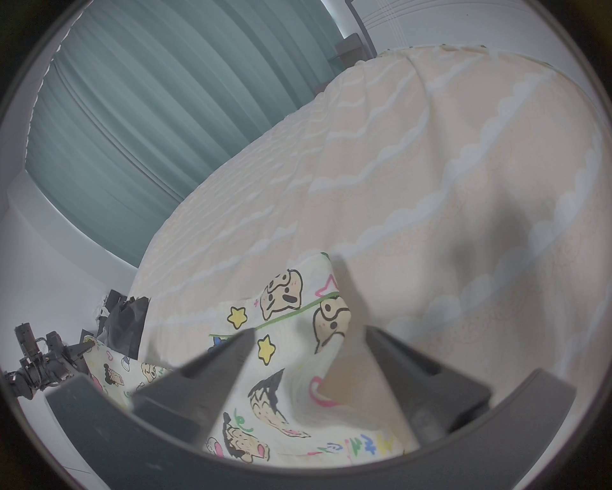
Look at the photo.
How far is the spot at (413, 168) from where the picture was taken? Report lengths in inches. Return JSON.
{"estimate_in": 4.9}
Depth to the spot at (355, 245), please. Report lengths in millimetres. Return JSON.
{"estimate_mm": 135}
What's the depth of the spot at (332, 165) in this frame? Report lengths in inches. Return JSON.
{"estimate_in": 7.1}
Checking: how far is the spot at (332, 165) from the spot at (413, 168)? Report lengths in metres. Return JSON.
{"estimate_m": 0.088}
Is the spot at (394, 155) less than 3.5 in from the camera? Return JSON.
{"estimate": false}
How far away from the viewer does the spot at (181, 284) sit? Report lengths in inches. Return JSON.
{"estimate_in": 11.5}
